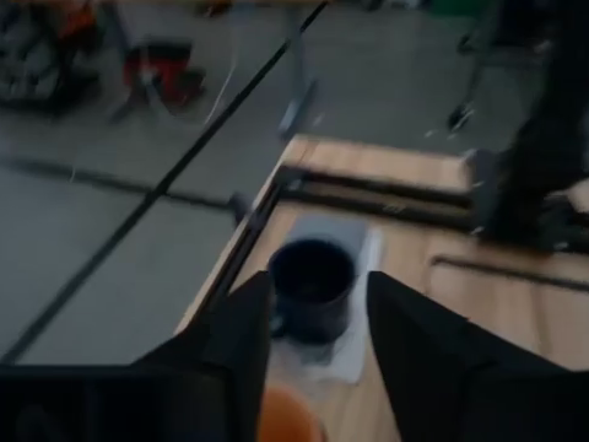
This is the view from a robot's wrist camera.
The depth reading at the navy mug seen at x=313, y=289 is 0.51 meters.
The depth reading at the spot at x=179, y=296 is 1.58 meters.
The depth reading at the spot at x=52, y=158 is 2.38 meters.
